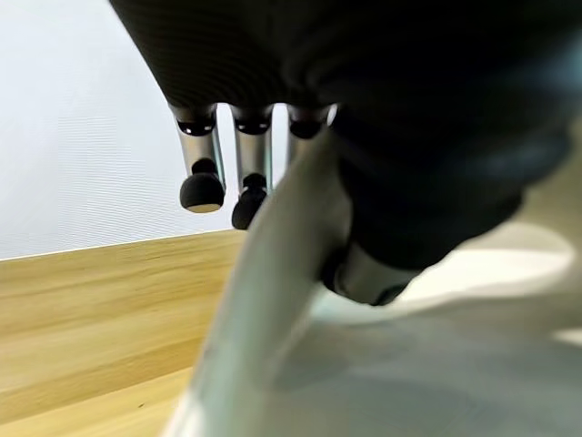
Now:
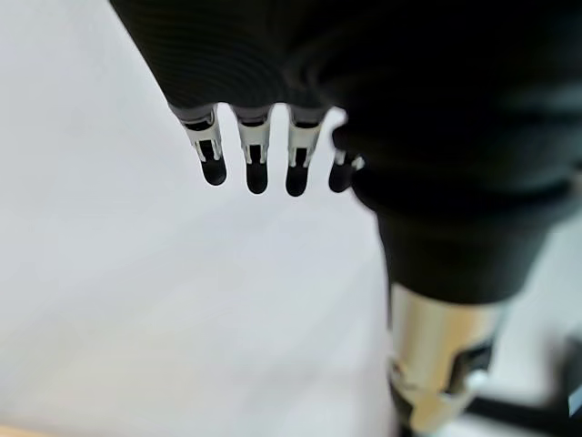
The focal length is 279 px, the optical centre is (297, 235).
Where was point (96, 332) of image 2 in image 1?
[23, 173]
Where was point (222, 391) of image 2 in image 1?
[174, 203]
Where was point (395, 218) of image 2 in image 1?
on the gripper
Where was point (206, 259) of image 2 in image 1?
[113, 93]
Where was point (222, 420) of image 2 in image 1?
[183, 225]
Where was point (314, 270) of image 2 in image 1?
hidden
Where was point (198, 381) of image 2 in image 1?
[148, 199]
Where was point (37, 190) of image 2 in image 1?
out of view
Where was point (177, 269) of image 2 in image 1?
[85, 105]
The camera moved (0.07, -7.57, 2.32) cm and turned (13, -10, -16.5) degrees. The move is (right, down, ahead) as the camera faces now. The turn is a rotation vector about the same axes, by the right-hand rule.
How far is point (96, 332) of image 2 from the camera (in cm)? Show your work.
In image 1: (23, 173)
Lens distortion: small
Corrected for the turn = (23, 173) rotated by (-13, 10, 16.5) degrees = (129, 184)
Parallax in y = 184 − 332 = -148 px
Pixels from centre = 184 − 235 = -51 px
Depth = (focal length × move down − pixels from centre × move ahead) ÷ parallax = (279 × (-7.57) − (-51) × 2.32) ÷ (-148) = (-2112.03 − (-118.32)) ÷ (-148) = -1993.71 ÷ (-148) = 13.5 cm
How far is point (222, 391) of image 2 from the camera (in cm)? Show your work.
In image 1: (174, 203)
Lens distortion: small
Corrected for the turn = (174, 203) rotated by (-13, 10, 16.5) degrees = (233, 241)
Parallax in y = 241 − 391 = -150 px
Pixels from centre = 241 − 235 = 6 px
Depth = (focal length × move down − pixels from centre × move ahead) ÷ parallax = (279 × (-7.57) − 6 × 2.32) ÷ (-150) = (-2112.03 − 13.92) ÷ (-150) = -2125.95 ÷ (-150) = 14.2 cm
